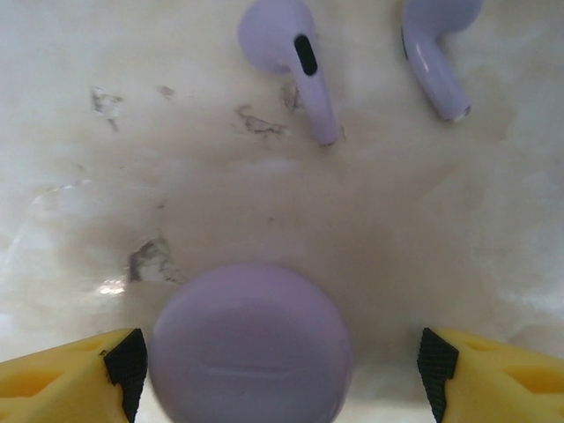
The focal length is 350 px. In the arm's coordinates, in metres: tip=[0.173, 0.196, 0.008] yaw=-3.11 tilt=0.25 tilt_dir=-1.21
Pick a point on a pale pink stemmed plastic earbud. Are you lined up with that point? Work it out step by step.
Pale pink stemmed plastic earbud: pixel (277, 30)
Where the gripper would land: (284, 346)
Error right in the picture: about -0.001 m
Error up in the picture: about 0.076 m
Picture right, in the arm's axes = (cos(yaw), sin(yaw)) = (cos(-3.11), sin(-3.11)) = (-1.000, -0.032)
Picture up, in the arm's axes = (-sin(yaw), cos(yaw)) = (0.032, -1.000)
Move = error right * picture right + error up * picture up = -0.001 * (-1.000, -0.032) + 0.076 * (0.032, -1.000) = (0.003, -0.076) m
New position = tip + move = (0.173, 0.196) + (0.003, -0.076) = (0.176, 0.120) m
Distance to move = sqrt(0.003^2 + (-0.076)^2) = 0.076 m
Lined up (within 0.02 m)? 0.076 >= 0.02, so no
